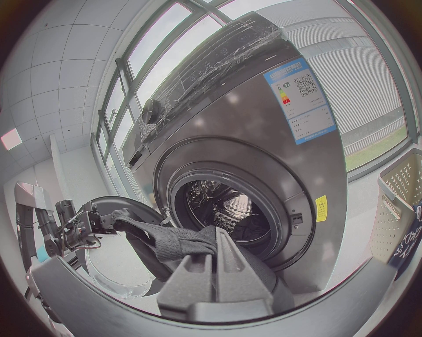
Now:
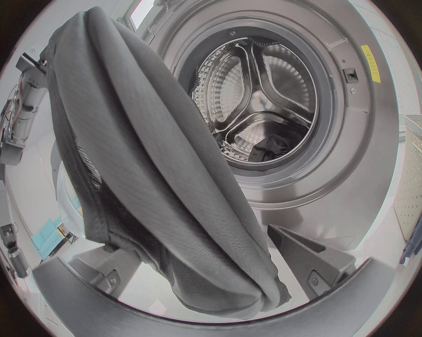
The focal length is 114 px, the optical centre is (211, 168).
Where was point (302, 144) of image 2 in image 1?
[266, 236]
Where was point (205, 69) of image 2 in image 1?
hidden
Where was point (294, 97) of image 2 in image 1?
hidden
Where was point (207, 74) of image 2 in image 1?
hidden
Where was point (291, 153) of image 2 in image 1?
[259, 239]
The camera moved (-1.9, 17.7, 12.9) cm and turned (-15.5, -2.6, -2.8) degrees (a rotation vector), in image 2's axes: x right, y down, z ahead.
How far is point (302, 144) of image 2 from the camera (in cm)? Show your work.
In image 1: (266, 236)
Lens distortion: too large to triangulate
Depth by eye ≈ 19.7 cm
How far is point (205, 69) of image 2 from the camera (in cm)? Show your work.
In image 1: hidden, so can't triangulate
Depth by eye ≈ 37.3 cm
